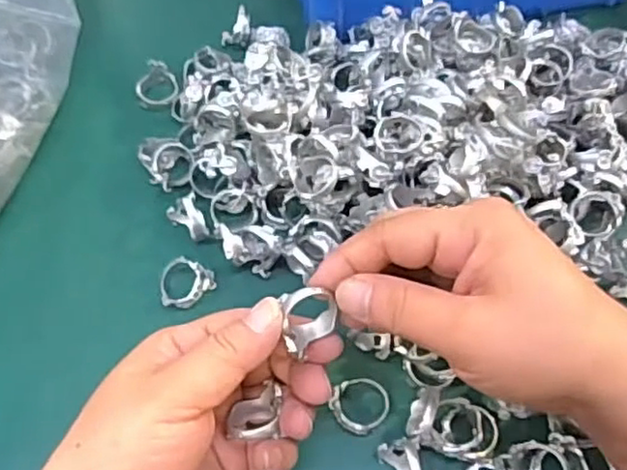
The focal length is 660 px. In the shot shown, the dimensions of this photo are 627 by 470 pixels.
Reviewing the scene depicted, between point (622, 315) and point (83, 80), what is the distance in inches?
13.81

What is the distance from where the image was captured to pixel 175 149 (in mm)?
381

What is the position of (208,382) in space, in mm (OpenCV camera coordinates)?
(-38, 53, 239)

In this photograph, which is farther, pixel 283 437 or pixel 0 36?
pixel 0 36

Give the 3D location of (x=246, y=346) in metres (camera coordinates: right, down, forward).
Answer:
(-0.025, 0.042, 0.246)

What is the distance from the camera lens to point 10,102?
0.393 metres

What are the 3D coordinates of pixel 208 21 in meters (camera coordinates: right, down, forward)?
(-0.075, -0.153, 0.472)

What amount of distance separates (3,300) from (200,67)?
18.1 cm

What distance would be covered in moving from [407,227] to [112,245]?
195 mm

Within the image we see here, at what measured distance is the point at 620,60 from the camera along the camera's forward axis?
0.396 metres

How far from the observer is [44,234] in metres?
0.379

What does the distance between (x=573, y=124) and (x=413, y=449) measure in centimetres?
21.3

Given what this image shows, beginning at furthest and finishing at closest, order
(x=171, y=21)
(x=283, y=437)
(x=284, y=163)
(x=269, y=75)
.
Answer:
(x=171, y=21) → (x=269, y=75) → (x=284, y=163) → (x=283, y=437)

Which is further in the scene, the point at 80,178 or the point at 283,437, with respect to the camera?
the point at 80,178

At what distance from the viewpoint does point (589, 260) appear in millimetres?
343

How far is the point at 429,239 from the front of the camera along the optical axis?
0.242m

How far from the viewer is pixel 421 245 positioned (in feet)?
0.798

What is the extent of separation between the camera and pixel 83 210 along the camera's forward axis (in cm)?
38.5

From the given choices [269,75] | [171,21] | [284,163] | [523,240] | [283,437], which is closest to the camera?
[523,240]

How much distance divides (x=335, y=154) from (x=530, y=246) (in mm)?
130

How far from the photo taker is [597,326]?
22.4 cm

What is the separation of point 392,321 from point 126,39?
0.315 metres

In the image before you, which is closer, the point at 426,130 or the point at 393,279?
the point at 393,279
